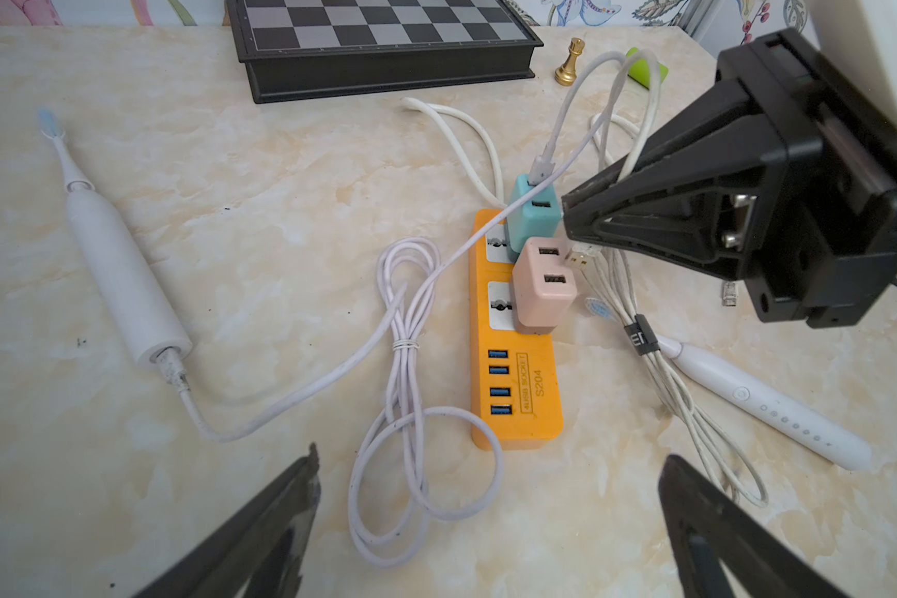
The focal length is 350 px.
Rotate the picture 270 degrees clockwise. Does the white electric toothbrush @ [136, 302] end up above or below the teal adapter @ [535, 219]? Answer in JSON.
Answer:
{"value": "below"}
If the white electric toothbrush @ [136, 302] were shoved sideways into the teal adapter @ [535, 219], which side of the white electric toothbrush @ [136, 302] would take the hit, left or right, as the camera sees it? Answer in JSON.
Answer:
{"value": "right"}
